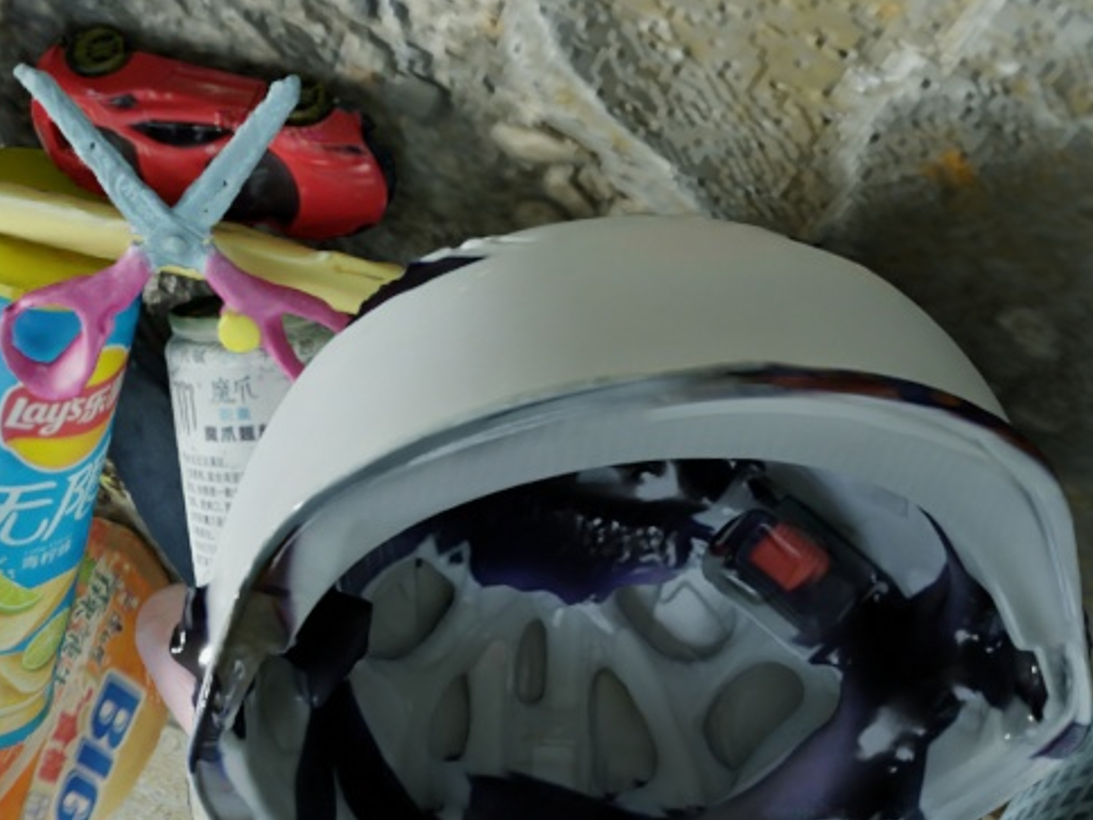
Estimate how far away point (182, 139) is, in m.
0.561
